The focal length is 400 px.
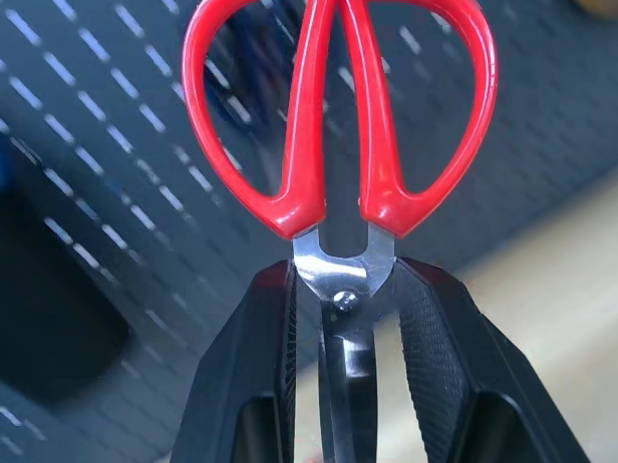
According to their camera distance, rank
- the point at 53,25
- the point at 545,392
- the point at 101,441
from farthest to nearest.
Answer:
the point at 101,441
the point at 53,25
the point at 545,392

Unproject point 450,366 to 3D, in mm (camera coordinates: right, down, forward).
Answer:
(23, 22, 64)

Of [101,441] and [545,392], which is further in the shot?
[101,441]

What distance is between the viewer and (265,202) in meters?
0.091

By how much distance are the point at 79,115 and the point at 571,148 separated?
1.215 ft

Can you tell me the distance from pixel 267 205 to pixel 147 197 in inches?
7.45

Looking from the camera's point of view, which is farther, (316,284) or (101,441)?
(101,441)

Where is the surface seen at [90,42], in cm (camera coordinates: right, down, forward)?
(-11.9, -10.3, 21.5)

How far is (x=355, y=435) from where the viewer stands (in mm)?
92

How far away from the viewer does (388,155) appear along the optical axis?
0.087 m

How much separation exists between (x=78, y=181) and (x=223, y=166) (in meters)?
0.192

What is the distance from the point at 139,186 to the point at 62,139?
0.050 metres

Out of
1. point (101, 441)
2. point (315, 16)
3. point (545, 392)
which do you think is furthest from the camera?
point (101, 441)

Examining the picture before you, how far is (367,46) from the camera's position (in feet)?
0.284

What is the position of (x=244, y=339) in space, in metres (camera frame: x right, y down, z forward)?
(-0.011, 0.018, 0.067)

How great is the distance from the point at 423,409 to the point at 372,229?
1.56 inches

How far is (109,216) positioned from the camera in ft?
0.838

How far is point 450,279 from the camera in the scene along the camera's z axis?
0.084 m

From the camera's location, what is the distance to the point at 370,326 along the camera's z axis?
9.4cm

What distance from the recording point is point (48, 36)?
0.691ft

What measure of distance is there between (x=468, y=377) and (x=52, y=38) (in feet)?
0.837

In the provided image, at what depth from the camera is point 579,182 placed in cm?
33.7

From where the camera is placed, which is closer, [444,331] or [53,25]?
[444,331]
